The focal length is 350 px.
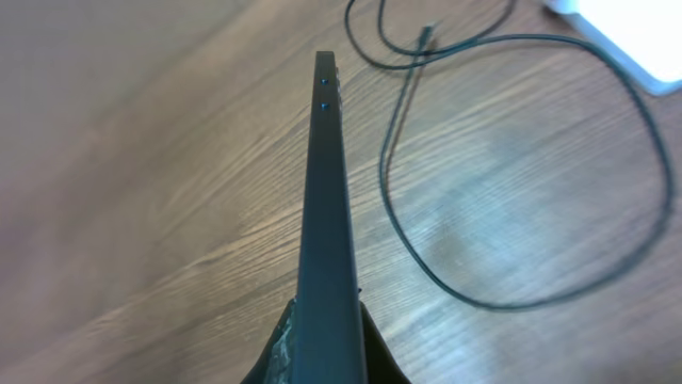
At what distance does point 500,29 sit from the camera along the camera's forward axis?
375mm

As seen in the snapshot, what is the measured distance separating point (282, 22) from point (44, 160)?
57.8 cm

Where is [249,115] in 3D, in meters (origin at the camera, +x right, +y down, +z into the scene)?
(-0.126, -0.107, 0.494)

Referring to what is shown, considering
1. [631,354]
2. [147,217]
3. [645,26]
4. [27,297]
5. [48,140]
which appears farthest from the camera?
[48,140]

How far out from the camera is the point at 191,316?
434 millimetres

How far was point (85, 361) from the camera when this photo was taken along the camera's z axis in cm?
48.8

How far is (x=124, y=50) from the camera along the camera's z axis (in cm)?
57.0

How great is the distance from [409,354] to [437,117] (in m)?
0.241

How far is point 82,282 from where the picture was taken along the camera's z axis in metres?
0.541

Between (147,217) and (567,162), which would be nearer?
(567,162)

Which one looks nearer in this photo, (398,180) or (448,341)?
(448,341)

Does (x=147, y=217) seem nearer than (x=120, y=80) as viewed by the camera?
Yes

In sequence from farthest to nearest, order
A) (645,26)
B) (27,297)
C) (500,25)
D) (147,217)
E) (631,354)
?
(27,297)
(147,217)
(500,25)
(645,26)
(631,354)

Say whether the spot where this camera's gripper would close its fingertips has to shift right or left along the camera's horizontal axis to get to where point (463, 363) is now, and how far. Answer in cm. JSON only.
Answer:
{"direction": "right", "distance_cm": 10.9}

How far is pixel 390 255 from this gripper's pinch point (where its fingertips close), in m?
0.266

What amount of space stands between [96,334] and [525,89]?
638 mm

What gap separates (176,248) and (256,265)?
5.55 inches

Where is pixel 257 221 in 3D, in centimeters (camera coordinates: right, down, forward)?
(-10.1, 3.9, 43.5)

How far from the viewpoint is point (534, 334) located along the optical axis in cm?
28.5

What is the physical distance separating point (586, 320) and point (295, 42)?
469 mm

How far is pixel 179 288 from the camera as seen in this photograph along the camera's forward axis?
0.455 metres

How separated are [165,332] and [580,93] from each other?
1.778 ft

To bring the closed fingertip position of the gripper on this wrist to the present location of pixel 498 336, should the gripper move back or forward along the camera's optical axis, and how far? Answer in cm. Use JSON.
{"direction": "forward", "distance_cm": 20.0}

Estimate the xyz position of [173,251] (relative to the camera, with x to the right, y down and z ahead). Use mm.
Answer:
(-229, 84, 478)

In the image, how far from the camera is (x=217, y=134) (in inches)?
20.06

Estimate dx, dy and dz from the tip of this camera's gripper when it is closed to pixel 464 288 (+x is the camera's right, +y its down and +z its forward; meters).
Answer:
(0.116, 0.055, 0.222)

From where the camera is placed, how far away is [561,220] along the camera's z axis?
301 mm
